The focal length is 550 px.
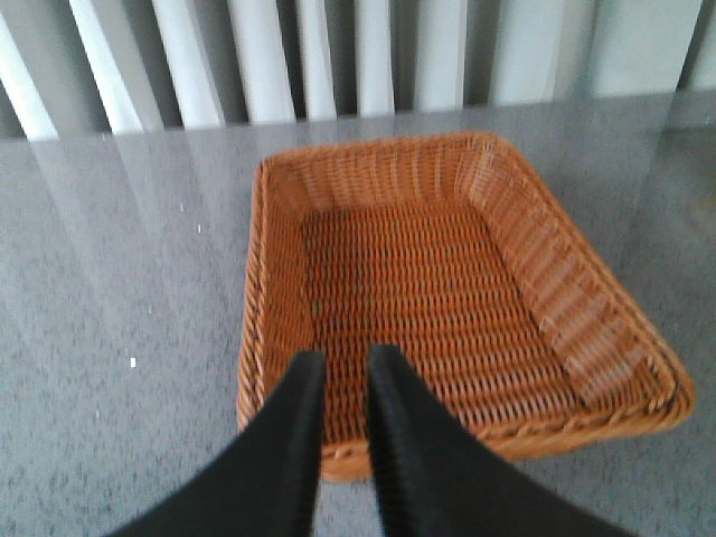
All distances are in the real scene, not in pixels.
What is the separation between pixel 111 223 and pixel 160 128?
0.755ft

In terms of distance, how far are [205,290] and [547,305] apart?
276 millimetres

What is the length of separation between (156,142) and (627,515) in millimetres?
623

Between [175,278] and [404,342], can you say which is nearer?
[404,342]

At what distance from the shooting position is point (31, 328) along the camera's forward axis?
1.443 ft

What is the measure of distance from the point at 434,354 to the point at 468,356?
0.023 metres

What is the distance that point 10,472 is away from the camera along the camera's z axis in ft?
1.124

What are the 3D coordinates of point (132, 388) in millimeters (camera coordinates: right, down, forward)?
(-159, 102, 389)

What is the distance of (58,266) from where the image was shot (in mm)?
500

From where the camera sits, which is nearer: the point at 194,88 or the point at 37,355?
the point at 37,355

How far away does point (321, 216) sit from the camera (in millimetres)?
526

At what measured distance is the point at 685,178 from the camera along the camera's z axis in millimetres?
578

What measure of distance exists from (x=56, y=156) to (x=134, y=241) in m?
0.236

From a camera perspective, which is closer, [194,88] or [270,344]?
[270,344]

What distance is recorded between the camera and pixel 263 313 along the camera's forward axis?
13.69 inches

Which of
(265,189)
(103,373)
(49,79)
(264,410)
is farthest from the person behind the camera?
(49,79)

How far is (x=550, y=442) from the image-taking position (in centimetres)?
27.1

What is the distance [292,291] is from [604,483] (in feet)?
0.783

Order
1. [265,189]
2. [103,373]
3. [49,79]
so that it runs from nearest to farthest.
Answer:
[103,373] → [265,189] → [49,79]

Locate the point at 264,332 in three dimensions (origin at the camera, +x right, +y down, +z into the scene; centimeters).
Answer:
(-5.8, 5.5, 33.6)

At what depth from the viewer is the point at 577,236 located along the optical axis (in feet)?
1.308

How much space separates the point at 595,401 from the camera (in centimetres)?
34.0

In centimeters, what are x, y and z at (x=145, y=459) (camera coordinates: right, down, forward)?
(-13.3, 13.5, 34.6)
